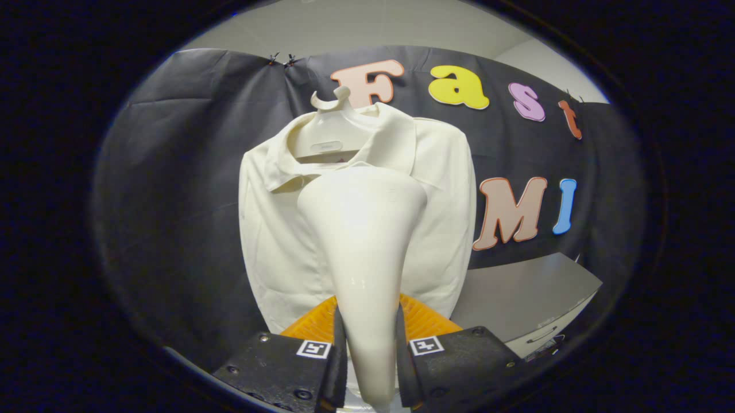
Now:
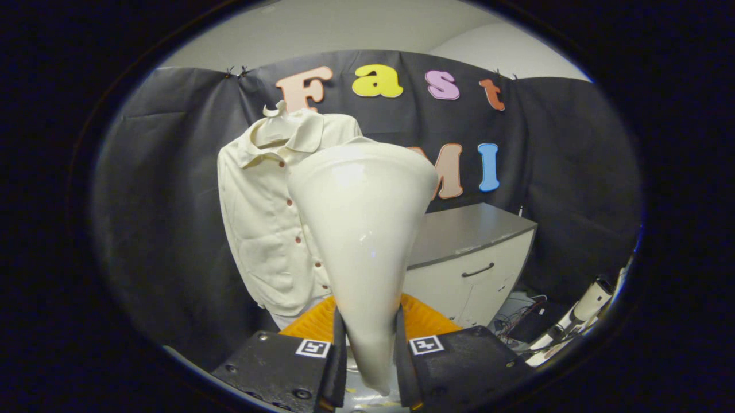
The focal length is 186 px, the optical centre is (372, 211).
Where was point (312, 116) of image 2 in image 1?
[397, 117]
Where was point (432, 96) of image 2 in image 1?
[519, 114]
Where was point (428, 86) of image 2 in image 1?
[513, 101]
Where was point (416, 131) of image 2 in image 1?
[503, 156]
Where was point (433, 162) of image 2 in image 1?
[516, 197]
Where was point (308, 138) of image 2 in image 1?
[394, 155]
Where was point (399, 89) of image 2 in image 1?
[485, 100]
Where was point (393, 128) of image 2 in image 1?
[480, 149]
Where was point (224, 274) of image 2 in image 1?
[244, 303]
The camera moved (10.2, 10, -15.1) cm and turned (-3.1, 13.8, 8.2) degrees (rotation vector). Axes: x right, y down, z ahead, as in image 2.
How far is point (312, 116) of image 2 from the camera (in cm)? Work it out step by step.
Same point in image 1: (397, 117)
Lens distortion: too large to triangulate
Depth by eye: about 36.1 cm
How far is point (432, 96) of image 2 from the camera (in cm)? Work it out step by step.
Same point in image 1: (519, 114)
Lens distortion: too large to triangulate
Depth by eye: about 66.9 cm
